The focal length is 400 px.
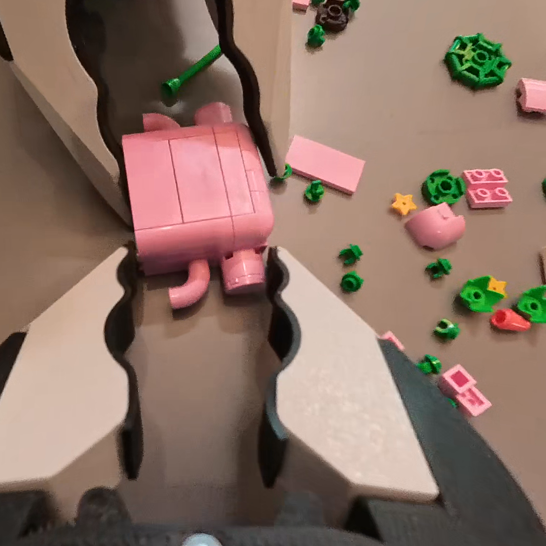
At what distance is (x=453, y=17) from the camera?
22.1 centimetres

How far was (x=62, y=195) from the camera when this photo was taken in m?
0.149

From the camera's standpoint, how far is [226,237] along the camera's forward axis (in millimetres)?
133

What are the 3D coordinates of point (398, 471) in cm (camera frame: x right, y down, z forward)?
(1.9, 3.2, 6.8)

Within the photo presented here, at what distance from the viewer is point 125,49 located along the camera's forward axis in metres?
0.175

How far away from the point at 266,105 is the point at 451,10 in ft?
0.470

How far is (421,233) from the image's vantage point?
0.572ft

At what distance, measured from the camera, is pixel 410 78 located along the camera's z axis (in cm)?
20.4

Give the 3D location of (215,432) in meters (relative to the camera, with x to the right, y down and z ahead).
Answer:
(-0.022, 0.056, 0.137)

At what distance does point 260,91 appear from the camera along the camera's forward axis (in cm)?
13.4

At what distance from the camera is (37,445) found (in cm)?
6.0

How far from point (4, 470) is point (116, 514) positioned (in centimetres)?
2.1

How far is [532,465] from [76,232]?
18.9 centimetres

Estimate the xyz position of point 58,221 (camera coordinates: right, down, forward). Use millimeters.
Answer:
(-86, -20, 145)

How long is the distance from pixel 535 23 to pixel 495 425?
0.198 meters

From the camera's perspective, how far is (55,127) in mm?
123
